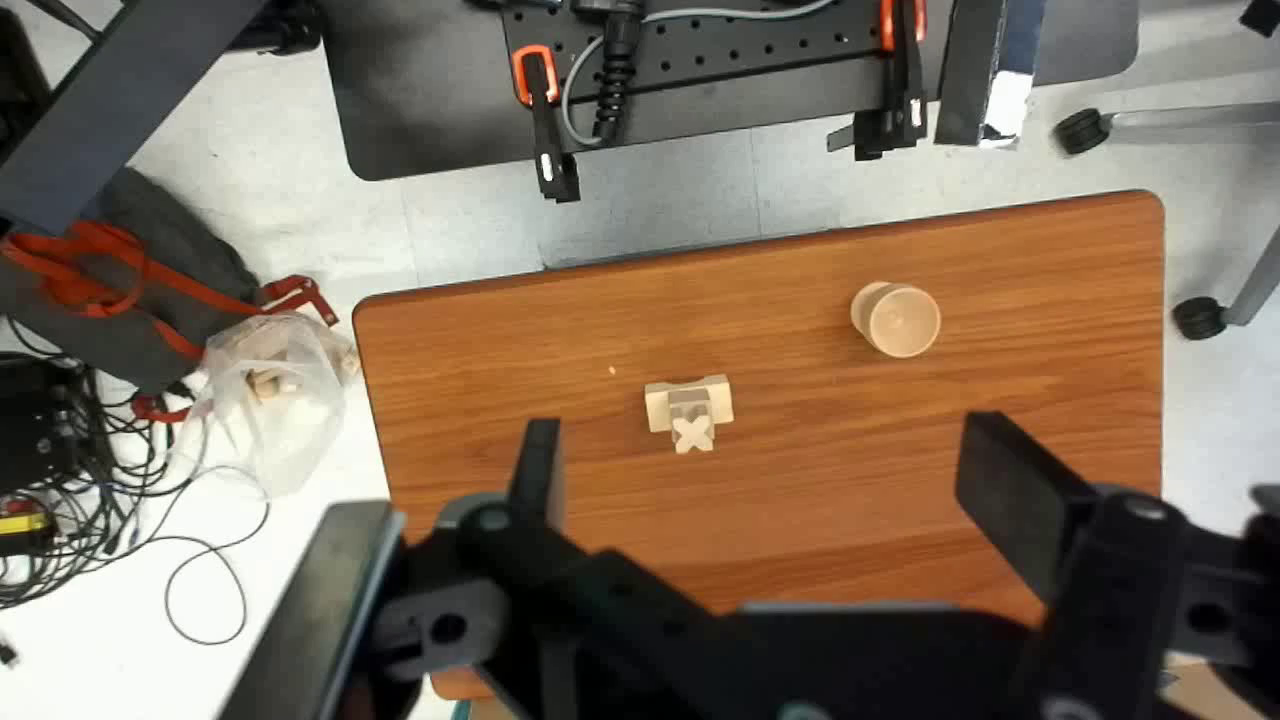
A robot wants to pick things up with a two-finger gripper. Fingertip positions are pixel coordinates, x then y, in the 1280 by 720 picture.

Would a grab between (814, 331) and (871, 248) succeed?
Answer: No

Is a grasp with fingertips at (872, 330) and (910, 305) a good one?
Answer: No

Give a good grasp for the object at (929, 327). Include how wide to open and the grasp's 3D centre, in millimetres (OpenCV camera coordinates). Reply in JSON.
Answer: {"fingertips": [[864, 357], [916, 272]], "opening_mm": 66, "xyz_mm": [170, -31, 498]}

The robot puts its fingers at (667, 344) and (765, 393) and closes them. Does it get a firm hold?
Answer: No

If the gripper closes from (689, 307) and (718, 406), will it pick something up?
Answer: No

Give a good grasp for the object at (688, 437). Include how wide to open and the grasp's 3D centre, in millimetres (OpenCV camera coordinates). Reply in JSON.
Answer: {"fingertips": [[683, 368], [704, 466]], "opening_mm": 71, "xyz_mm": [38, 39, 499]}

